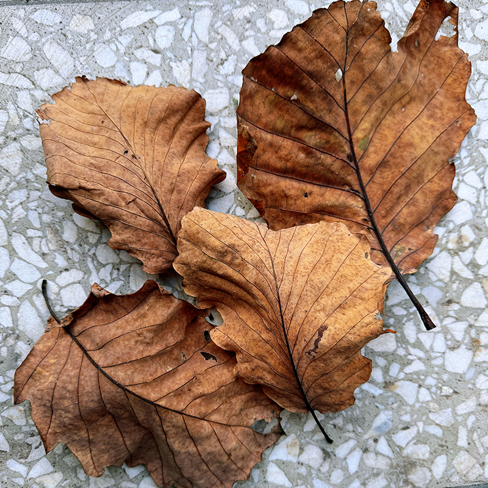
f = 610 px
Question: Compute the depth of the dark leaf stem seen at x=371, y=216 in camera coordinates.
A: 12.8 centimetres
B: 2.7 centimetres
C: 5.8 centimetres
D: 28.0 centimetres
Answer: D

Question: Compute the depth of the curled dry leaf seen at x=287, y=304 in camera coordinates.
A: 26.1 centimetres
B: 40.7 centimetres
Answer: A

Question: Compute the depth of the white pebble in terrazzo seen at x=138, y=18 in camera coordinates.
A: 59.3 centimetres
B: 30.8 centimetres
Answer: B

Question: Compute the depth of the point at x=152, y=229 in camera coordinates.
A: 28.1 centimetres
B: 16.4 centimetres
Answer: A

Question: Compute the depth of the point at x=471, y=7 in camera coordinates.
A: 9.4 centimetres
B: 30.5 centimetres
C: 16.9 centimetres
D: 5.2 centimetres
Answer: B

